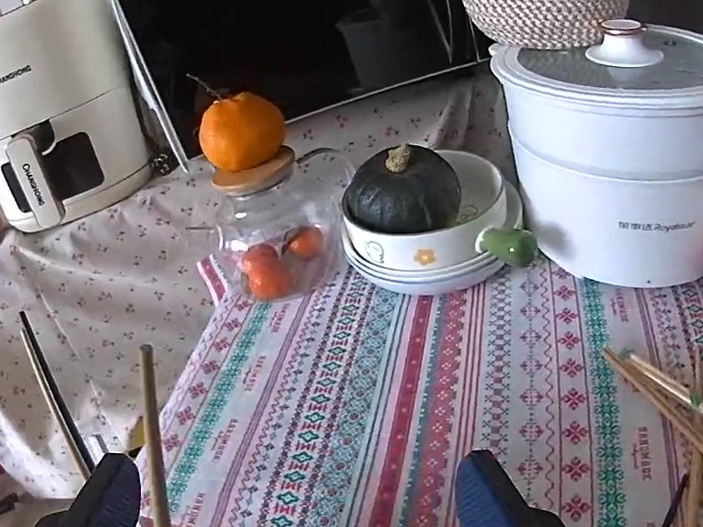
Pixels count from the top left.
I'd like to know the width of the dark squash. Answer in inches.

Probably around 3.9 in.

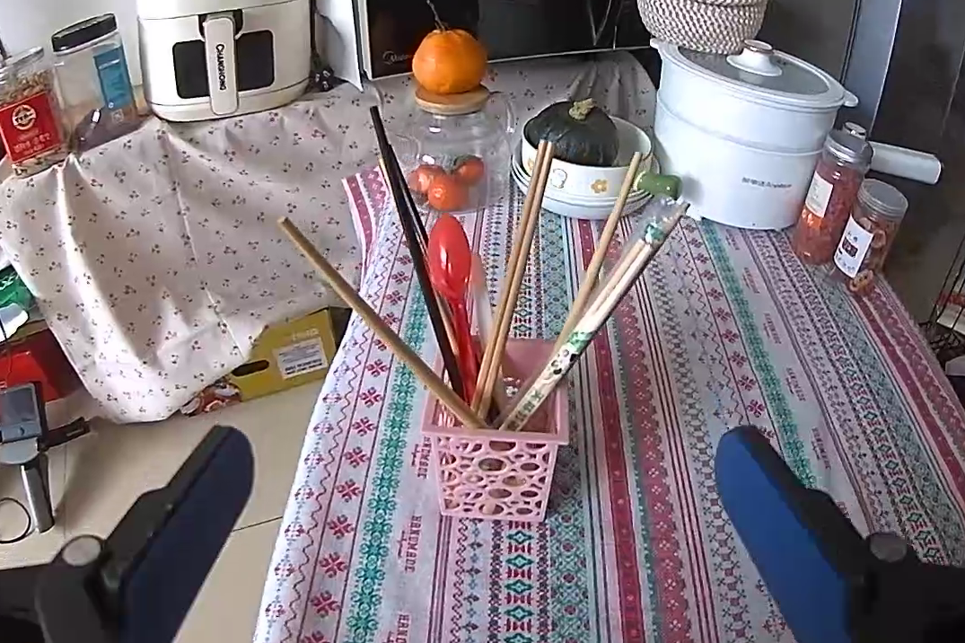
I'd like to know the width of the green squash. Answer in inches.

Probably around 4.1 in.

